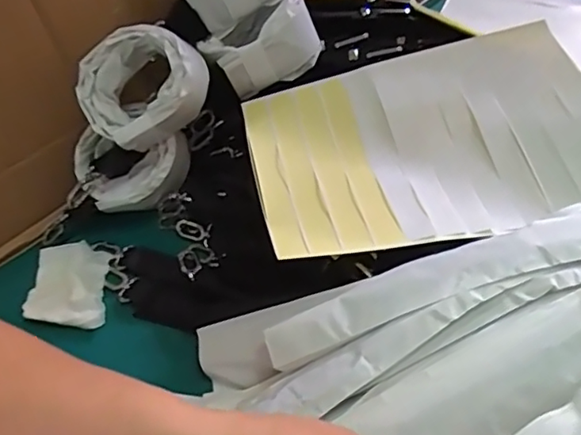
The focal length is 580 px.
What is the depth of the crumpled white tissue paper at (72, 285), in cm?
47.9
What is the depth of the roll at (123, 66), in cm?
47.3
